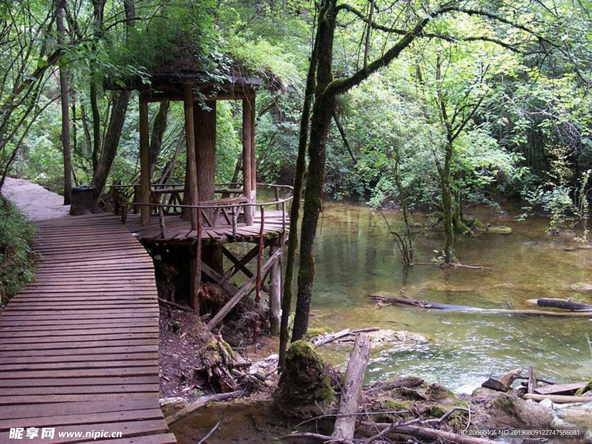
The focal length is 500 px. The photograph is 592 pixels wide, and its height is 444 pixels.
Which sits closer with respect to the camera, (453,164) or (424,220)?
(453,164)

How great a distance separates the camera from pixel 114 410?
4.42 metres

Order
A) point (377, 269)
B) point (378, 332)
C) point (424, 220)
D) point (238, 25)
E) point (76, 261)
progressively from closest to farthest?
point (76, 261), point (378, 332), point (238, 25), point (377, 269), point (424, 220)

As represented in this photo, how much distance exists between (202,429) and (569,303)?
1124 centimetres

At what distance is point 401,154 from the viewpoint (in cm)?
1814

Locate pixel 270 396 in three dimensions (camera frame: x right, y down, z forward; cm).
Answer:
(-32, 221, 633)

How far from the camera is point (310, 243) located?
6742 millimetres

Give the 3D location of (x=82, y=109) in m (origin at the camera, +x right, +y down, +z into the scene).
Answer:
(-8.86, -4.66, 20.67)

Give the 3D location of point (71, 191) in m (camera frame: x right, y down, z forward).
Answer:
(-5.99, -0.83, 13.30)

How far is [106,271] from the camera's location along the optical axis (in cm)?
804

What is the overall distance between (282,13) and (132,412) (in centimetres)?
1438

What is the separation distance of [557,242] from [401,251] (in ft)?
23.7

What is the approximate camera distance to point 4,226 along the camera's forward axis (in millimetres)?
8578

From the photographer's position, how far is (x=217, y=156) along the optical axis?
17.9 metres

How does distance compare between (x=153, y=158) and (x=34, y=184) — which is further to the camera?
(x=34, y=184)

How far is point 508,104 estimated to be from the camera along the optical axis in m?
19.4

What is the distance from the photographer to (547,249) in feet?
65.6

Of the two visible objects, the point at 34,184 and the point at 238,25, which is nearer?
the point at 238,25

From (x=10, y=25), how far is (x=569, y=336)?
1269 cm

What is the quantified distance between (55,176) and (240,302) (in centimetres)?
1486

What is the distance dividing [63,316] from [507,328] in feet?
33.1

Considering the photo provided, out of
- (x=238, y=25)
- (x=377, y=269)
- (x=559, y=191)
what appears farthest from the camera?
(x=559, y=191)

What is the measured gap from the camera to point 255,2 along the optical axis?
664 inches
